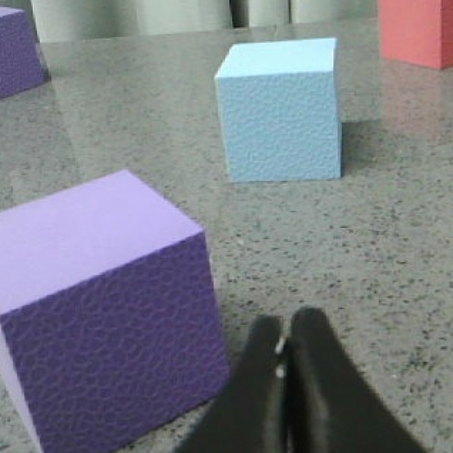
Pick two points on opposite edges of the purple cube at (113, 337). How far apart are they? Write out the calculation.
Physical span ≈ 8.4 cm
Endpoints: (63, 191), (146, 432)
Span in the image = √((146 - 63)² + (432 - 191)²) = 255 px
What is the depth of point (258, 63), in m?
0.366
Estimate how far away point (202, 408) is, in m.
0.226
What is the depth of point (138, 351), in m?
0.207
